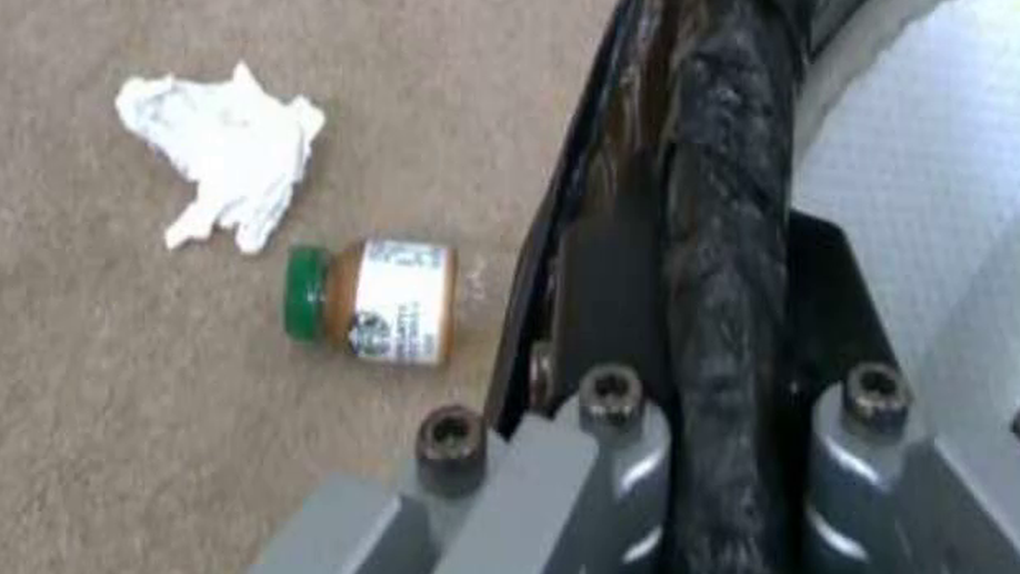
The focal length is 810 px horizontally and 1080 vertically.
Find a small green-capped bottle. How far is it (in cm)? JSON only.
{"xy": [374, 296], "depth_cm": 43.9}
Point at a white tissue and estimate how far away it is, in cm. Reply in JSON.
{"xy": [226, 147], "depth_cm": 48.8}
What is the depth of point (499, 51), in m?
0.607
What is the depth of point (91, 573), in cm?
38.4
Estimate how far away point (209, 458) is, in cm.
42.2
